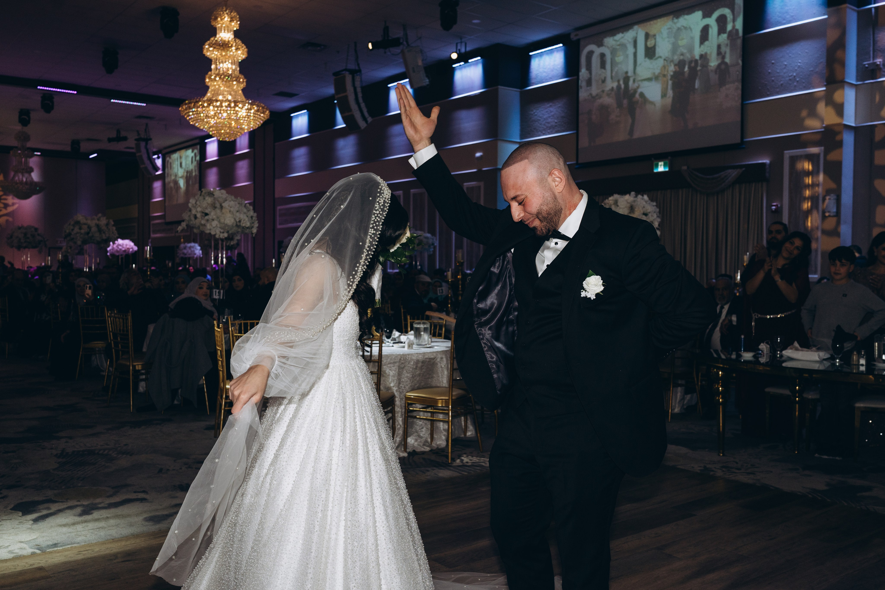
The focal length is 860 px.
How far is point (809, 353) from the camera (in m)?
6.07
